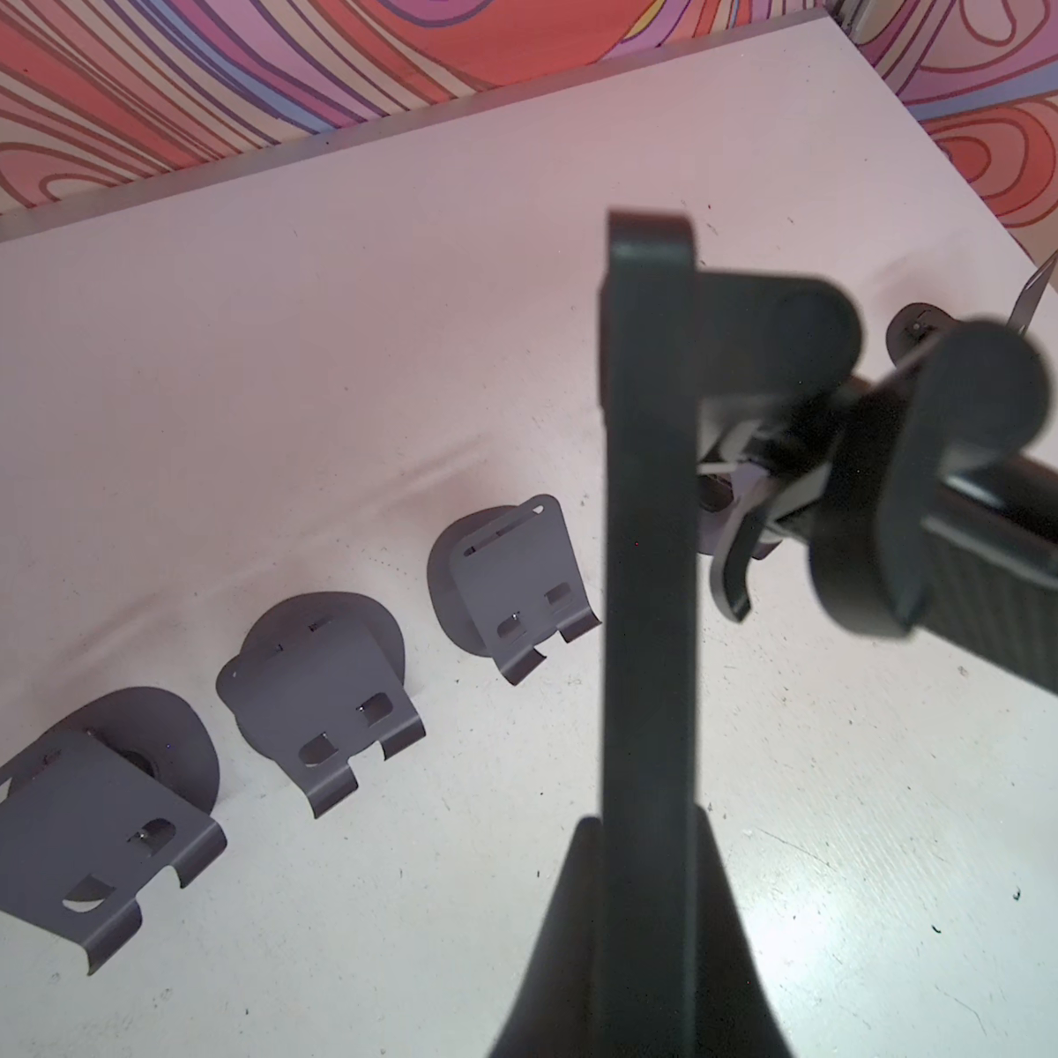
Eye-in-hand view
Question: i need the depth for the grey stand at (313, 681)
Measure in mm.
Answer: Roughly 257 mm from the viewpoint.

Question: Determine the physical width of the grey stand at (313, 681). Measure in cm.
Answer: Approximately 9.0 cm.

